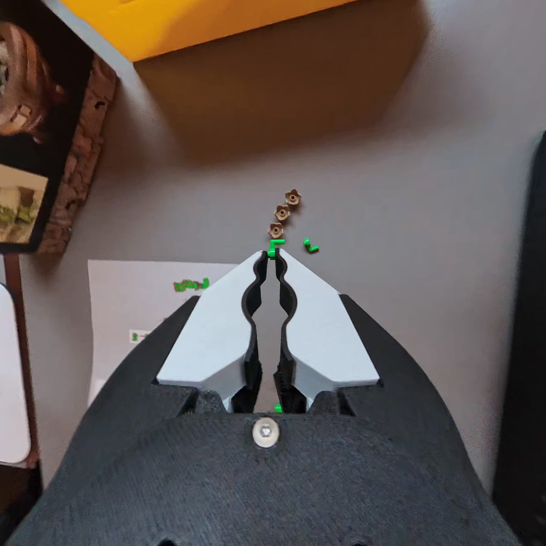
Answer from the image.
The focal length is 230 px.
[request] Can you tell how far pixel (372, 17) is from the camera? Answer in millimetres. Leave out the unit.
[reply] 193
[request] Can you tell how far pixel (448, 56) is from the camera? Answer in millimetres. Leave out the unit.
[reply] 189
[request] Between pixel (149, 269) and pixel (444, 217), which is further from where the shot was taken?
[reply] pixel (149, 269)
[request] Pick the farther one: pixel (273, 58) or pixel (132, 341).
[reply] pixel (132, 341)
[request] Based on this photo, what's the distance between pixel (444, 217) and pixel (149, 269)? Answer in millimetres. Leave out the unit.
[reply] 286
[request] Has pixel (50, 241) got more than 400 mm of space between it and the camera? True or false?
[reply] false
